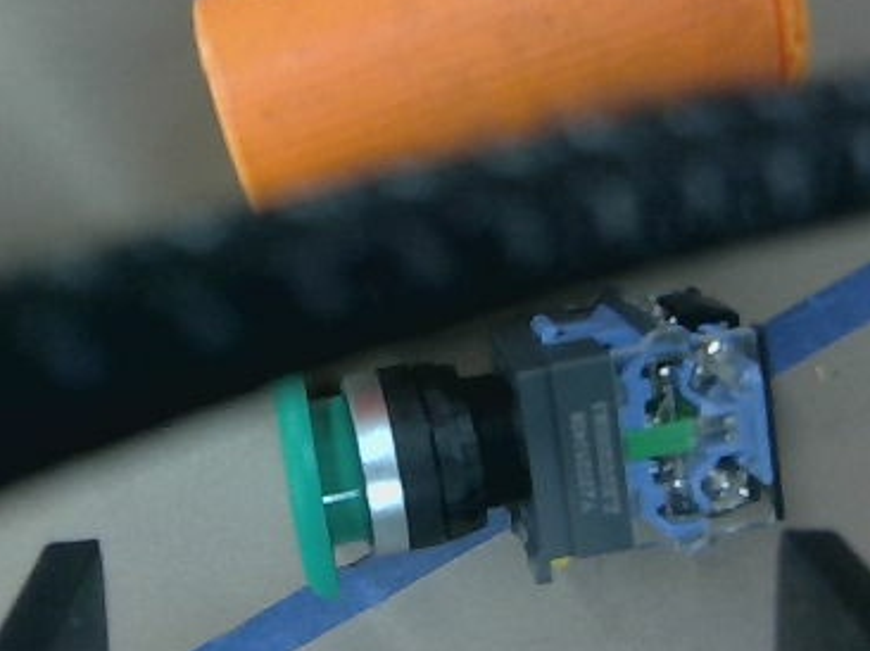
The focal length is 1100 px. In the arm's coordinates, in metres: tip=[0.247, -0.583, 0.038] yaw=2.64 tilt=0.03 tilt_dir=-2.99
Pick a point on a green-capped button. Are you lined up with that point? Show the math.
Green-capped button: pixel (531, 459)
Spot straight below the gripper: (425, 531)
Offset right in the image ≈ 0.017 m
Offset up in the image ≈ 0.010 m
Image right, in the arm's axes = (cos(yaw), sin(yaw)) = (cos(2.64), sin(2.64)) = (-0.877, 0.481)
Image up, in the arm's axes = (-sin(yaw), cos(yaw)) = (-0.481, -0.877)
Move = offset right * image right + offset up * image up = 0.017 * (-0.877, 0.481) + 0.010 * (-0.481, -0.877) = (-0.020, -0.001) m
Target = tip + move = (0.247, -0.583) + (-0.020, -0.001) = (0.227, -0.584) m
Distance to move = sqrt((-0.020)^2 + (-0.001)^2) = 0.02002 m
Lined up (within 0.02 m)? 0.02002 >= 0.02, so no
